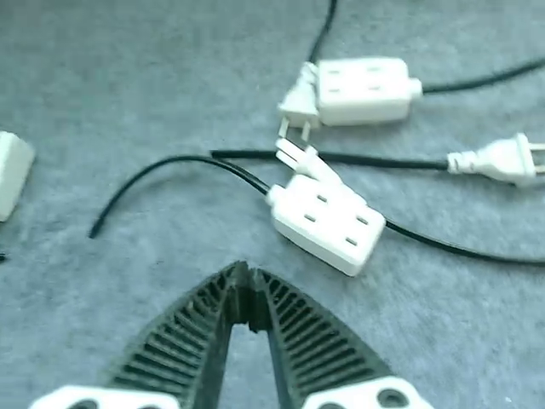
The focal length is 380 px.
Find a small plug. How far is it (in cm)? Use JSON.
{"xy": [298, 108], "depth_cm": 21.8}
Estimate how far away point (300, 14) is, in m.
0.263
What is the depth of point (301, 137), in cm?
22.5
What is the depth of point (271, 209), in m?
0.212
